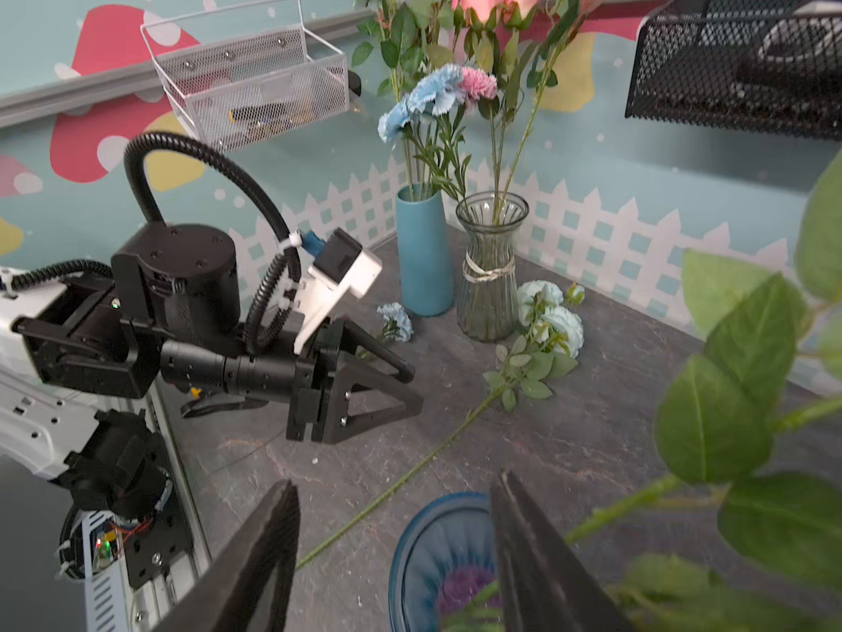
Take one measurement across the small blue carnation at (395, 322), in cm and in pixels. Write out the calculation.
Physical size ≈ 6.9 cm
Edge pixels: (393, 302), (398, 341)
Size in pixels = √((398 - 393)² + (341 - 302)²) = 39 px
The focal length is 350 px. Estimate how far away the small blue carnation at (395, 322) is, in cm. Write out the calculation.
Depth = focal length · physical size / size in pixels = 350 · 6.9 / 39 = 61.9 cm
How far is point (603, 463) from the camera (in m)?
0.446
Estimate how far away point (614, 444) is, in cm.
46.2
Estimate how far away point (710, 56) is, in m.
0.335
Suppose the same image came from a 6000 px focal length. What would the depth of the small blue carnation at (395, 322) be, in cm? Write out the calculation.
Depth = focal length · physical size / size in pixels = 6000 · 6.9 / 39 = 1061.5 cm
